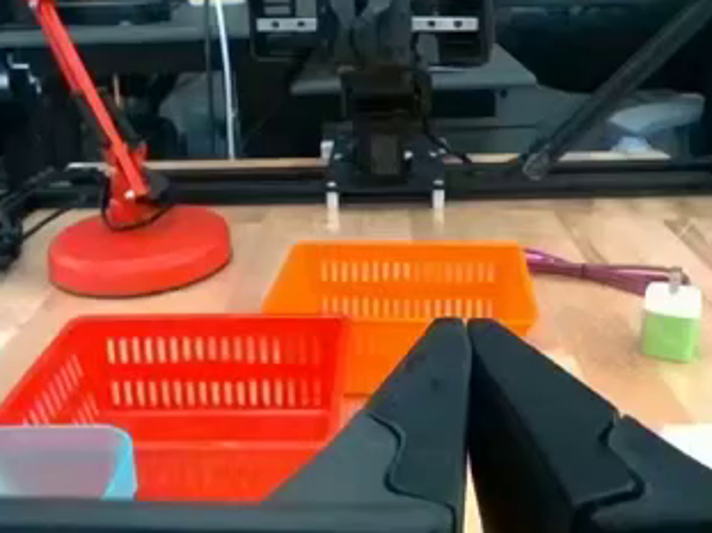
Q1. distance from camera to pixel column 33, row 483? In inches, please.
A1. 12.1 in

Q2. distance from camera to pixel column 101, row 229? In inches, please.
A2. 24.6 in

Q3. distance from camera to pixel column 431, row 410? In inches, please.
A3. 3.0 in

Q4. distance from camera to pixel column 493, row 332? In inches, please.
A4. 3.9 in

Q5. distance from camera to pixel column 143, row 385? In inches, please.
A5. 16.4 in

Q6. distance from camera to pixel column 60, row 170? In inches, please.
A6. 31.7 in

